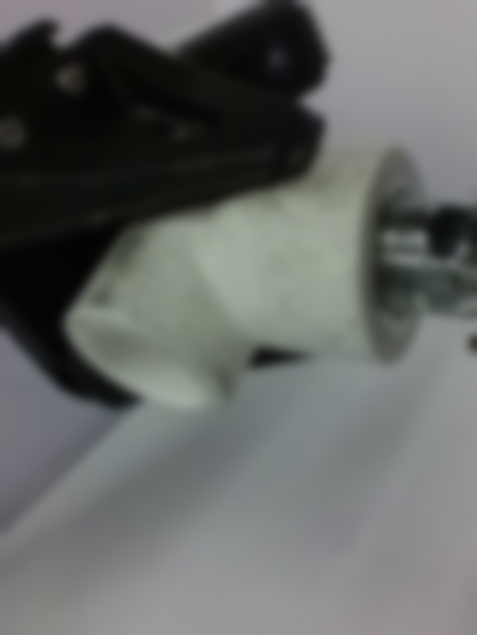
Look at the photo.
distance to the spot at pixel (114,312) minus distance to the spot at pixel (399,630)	-25.6 cm
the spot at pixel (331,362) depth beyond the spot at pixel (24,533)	9.7 cm
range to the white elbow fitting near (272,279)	9.0 cm
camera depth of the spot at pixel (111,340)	10.3 cm
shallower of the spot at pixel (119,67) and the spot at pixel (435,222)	the spot at pixel (435,222)
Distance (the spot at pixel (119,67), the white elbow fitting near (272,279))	7.2 cm
